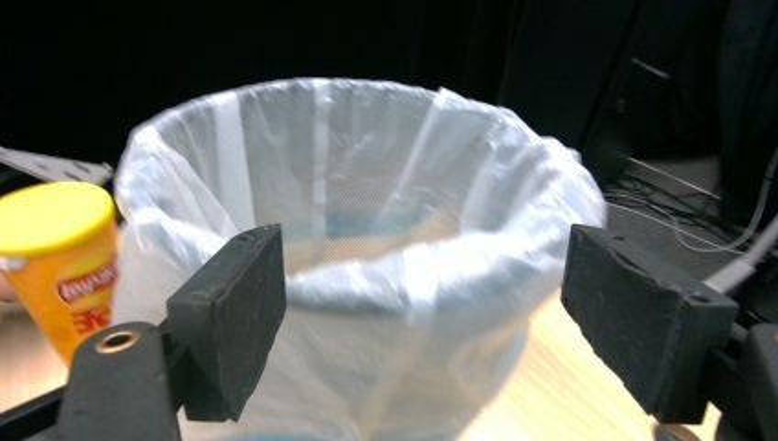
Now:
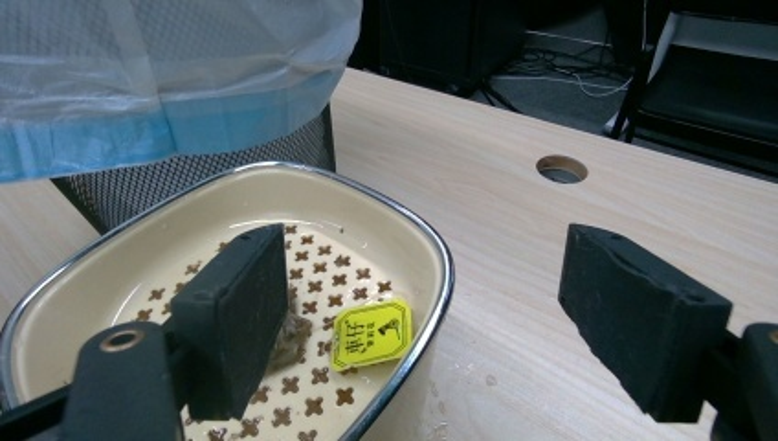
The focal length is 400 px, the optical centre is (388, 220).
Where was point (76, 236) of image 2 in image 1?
hidden
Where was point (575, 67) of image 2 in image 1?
[673, 208]
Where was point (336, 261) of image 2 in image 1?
out of view
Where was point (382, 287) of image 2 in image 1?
out of view
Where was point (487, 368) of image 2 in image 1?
out of view
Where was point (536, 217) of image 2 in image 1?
out of view
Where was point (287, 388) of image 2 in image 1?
out of view
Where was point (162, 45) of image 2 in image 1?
[395, 414]
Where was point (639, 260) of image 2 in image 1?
on the gripper
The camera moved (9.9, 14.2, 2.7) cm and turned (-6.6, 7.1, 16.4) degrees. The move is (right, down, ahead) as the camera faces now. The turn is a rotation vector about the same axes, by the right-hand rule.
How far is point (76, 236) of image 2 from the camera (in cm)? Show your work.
Same point in image 1: hidden, so can't triangulate
Depth ≈ 37.1 cm
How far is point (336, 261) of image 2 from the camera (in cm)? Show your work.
Same point in image 1: out of view, so can't triangulate
Depth ≈ 19.3 cm
